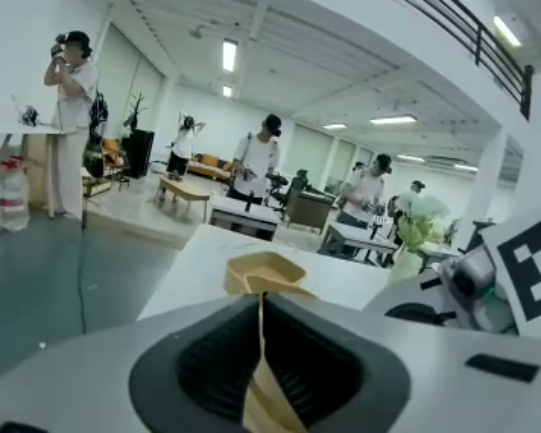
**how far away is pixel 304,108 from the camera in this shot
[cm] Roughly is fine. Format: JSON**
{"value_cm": 459}

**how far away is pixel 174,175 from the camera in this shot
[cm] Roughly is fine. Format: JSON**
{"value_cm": 353}

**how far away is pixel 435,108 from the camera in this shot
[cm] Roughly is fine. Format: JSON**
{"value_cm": 306}

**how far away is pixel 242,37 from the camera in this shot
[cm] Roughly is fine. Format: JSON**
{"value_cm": 270}

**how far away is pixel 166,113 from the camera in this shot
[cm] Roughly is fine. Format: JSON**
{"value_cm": 464}

